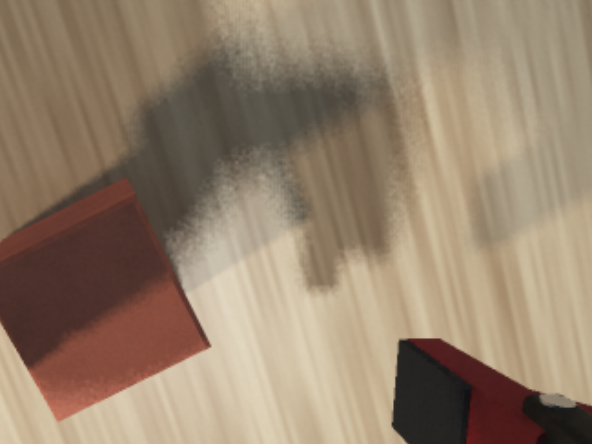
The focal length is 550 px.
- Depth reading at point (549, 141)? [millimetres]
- About 195 mm.
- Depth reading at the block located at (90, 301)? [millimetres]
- About 114 mm.
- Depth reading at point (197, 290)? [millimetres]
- About 164 mm.
